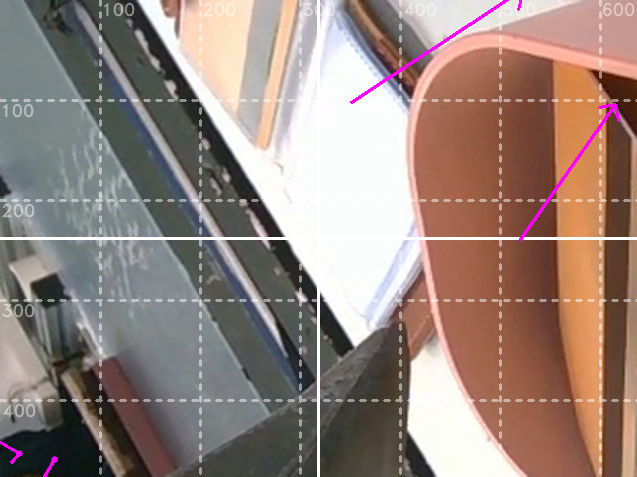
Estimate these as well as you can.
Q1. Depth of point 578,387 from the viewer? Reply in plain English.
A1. It's 0.180 m away.

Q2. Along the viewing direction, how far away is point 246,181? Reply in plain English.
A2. Looks like 0.387 m.

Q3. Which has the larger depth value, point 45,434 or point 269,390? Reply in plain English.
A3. Point 45,434 is the more distant one.

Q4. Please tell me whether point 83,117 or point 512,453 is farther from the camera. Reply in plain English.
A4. Point 83,117 is more distant.

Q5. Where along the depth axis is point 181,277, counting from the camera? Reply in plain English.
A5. The depth is 0.515 m.

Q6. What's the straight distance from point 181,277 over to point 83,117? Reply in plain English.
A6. Approximately 0.120 m.

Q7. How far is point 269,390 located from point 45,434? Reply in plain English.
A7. 0.800 m

